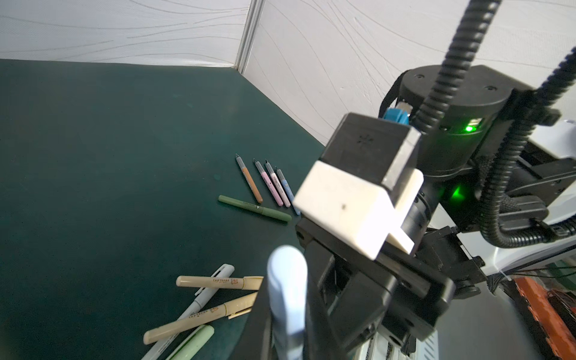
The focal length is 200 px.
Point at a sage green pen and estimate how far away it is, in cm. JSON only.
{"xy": [271, 213], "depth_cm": 37.2}
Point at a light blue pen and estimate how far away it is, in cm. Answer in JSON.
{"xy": [279, 171], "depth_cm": 46.0}
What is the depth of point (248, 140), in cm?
50.2
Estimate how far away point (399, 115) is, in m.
0.091
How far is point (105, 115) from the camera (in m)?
0.365
